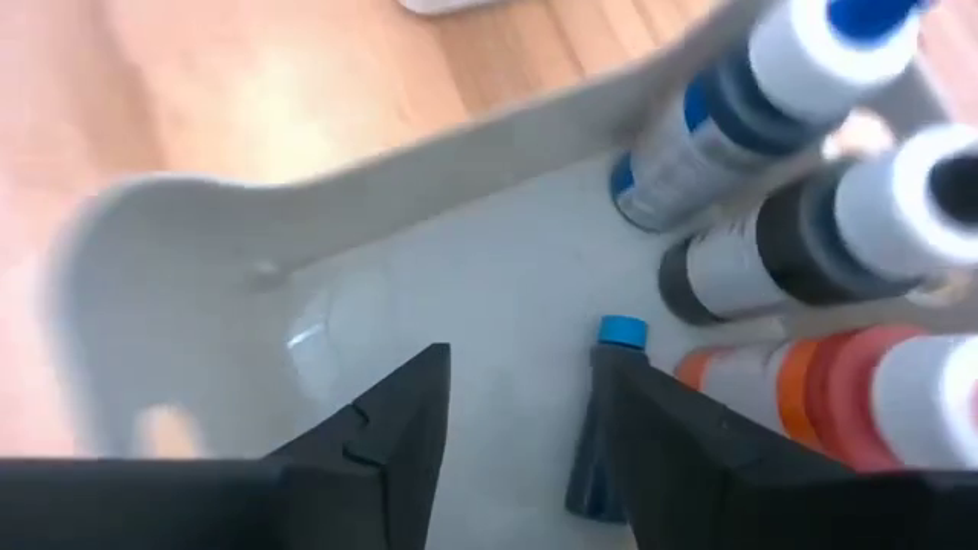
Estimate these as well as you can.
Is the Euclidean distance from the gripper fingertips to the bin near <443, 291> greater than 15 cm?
no
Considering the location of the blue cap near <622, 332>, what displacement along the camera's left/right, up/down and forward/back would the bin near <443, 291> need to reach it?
6.0 cm to the right, 1.3 cm down, 1.1 cm back
